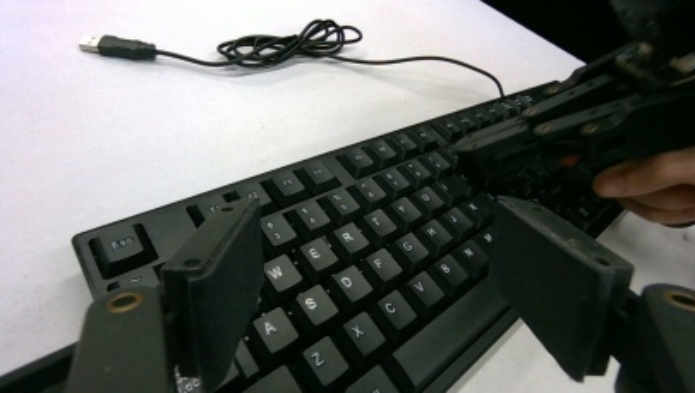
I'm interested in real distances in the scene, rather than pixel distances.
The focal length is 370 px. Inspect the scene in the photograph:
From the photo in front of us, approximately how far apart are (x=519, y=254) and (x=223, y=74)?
25.0 cm

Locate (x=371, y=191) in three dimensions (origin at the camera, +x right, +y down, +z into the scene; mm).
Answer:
(13, -3, 197)

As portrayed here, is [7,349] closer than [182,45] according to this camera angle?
Yes

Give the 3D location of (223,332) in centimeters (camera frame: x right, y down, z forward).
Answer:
(-2.5, 2.8, 7.6)

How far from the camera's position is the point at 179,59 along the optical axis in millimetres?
270

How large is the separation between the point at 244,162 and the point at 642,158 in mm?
210

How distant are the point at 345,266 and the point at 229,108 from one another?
0.144 meters

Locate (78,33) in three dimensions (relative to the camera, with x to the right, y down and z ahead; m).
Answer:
(-0.191, -0.116, 0.263)

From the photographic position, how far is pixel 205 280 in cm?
6.7

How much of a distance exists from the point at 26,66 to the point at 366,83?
23.2 cm

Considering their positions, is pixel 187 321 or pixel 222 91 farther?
pixel 222 91

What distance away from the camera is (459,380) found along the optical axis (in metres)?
0.163

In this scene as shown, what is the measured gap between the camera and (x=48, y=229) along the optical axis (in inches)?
6.38

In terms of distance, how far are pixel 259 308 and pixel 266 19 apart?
29.8 cm

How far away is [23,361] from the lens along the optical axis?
0.422ft

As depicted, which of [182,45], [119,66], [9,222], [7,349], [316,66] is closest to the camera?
[7,349]

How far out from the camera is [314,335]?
0.143m

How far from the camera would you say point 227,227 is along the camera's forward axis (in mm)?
84

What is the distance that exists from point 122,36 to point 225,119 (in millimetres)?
116

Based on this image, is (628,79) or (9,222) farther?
(628,79)

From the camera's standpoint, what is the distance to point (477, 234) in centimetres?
19.9

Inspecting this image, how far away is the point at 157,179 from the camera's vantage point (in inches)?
7.66

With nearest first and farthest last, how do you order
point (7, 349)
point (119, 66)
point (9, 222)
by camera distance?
1. point (7, 349)
2. point (9, 222)
3. point (119, 66)
